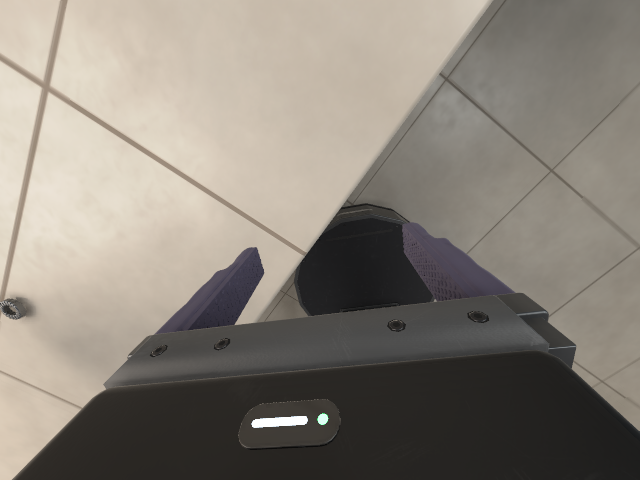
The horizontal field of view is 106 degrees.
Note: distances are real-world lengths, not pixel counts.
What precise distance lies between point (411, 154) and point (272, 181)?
2.895ft

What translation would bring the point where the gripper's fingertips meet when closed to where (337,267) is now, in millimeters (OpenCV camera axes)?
(63, 102, 774)

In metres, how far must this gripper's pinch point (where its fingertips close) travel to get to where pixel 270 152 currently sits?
0.195

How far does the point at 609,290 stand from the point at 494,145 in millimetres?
978

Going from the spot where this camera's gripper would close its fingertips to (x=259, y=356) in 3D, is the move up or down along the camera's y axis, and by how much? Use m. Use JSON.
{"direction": "down", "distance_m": 0.023}

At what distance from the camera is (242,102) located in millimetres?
299

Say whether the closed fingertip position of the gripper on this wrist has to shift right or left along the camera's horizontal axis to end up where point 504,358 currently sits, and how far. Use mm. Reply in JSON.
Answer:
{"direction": "right", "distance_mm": 31}

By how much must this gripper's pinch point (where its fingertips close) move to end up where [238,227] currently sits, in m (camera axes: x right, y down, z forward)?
(-0.129, -0.026, 0.172)

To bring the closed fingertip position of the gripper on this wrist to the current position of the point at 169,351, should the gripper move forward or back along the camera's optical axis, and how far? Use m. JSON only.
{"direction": "back", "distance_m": 0.113}

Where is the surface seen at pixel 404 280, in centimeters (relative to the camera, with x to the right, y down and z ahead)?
(33.8, 16.2, 96.1)

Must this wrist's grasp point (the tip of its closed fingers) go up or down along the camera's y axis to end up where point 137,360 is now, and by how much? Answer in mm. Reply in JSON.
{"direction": "down", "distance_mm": 28}

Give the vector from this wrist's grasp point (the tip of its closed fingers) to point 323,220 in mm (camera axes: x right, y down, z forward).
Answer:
(-2, -36, 161)

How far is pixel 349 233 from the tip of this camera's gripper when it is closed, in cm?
72.9

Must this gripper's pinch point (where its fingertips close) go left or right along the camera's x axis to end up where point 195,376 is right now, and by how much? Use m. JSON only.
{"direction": "left", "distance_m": 0.039}

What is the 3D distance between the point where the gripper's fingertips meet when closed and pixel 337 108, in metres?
0.203

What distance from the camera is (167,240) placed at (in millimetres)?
372

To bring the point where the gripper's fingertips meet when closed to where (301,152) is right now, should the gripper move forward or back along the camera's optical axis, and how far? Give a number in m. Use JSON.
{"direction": "forward", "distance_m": 0.130}

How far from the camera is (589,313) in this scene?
124.2cm

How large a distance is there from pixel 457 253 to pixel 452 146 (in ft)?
3.586

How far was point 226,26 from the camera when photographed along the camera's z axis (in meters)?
0.273
